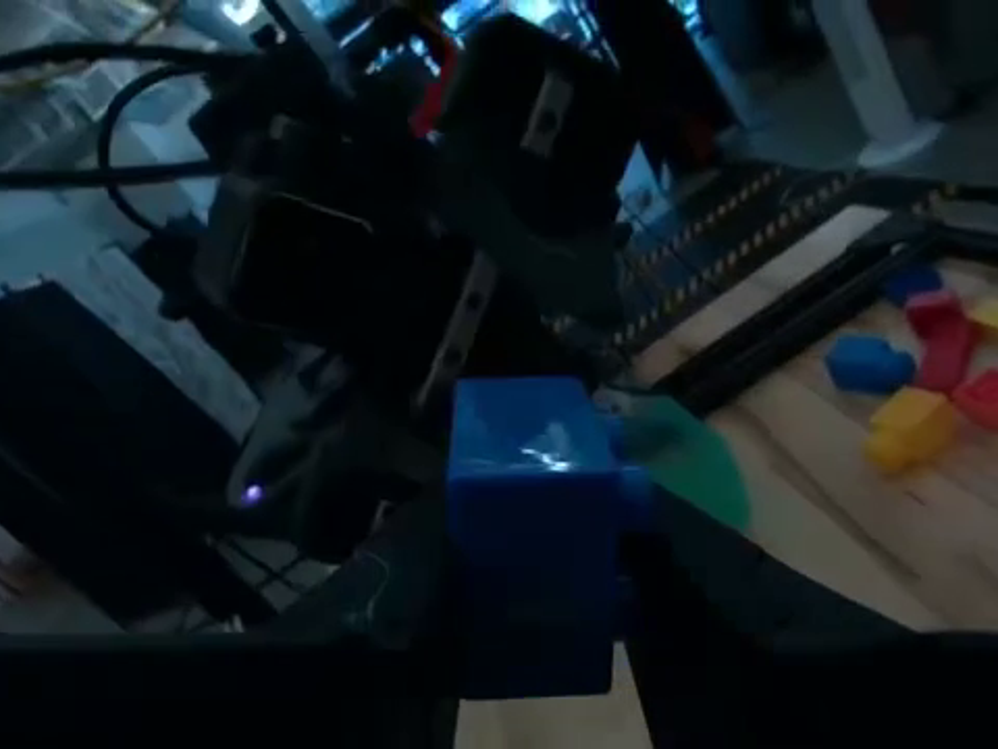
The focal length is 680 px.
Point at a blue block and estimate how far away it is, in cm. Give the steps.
Location: (870, 367)
Endpoints: (867, 393), (874, 337)
Size in pixels = √((874 − 867)² + (393 − 337)²) = 56 px
Actual size ≈ 4.3 cm
Depth = focal length × actual size / size in pixels = 680 × 4.3 / 56 = 52.2 cm
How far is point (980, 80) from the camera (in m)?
2.600
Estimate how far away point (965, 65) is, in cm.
257.7
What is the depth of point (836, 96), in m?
3.387
